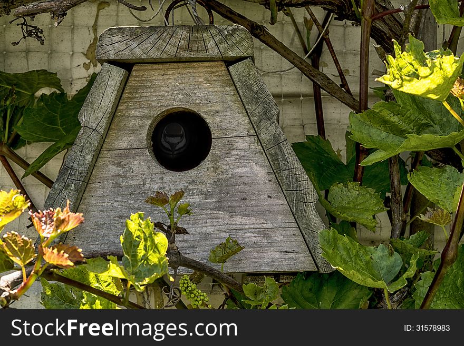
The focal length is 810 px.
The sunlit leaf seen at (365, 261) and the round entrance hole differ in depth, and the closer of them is the sunlit leaf.
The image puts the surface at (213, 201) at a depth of 70 centimetres.
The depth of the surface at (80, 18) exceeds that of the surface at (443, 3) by 32 centimetres.
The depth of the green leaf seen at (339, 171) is 84 centimetres.
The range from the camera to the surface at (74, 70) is 95 centimetres.
